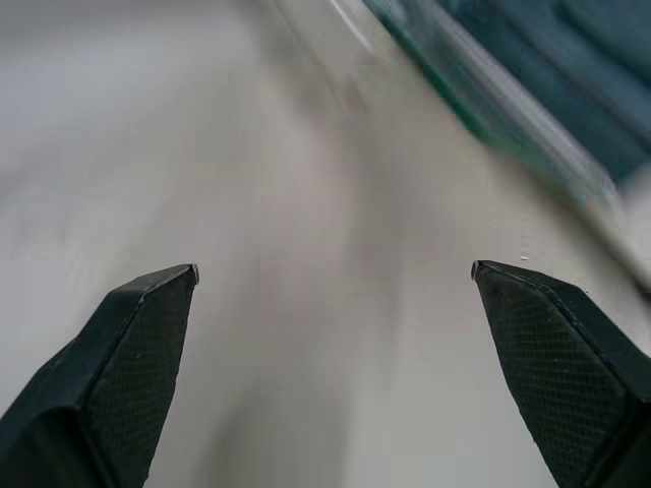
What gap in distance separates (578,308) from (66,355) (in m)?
0.08

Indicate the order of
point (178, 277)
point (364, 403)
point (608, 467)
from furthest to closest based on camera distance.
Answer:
1. point (364, 403)
2. point (178, 277)
3. point (608, 467)

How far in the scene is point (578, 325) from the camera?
0.213 feet

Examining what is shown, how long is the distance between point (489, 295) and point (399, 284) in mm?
78

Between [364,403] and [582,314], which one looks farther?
[364,403]

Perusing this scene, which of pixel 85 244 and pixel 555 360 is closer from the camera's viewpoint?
pixel 555 360

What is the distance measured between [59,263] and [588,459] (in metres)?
0.15

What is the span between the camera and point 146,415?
0.07 metres

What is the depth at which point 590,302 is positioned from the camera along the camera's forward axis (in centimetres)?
6.9

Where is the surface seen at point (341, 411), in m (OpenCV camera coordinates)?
(0.007, 0.057, 0.135)

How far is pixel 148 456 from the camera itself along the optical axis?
72mm

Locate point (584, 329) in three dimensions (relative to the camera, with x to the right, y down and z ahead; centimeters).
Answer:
(4.2, 1.4, 6.4)

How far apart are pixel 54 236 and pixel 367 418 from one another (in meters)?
0.13

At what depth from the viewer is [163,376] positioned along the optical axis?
7.9cm

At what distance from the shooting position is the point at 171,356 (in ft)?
0.27

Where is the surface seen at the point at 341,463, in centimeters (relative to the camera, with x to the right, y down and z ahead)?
(0.7, 6.8, 12.4)

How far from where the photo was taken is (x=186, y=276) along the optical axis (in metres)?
0.10

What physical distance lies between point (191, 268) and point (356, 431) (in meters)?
0.08

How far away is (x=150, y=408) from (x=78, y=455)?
1.5 centimetres

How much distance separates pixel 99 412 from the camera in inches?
2.26

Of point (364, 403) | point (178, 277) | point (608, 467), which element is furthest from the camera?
point (364, 403)

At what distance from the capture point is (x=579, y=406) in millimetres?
64

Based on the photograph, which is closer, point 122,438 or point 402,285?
point 122,438
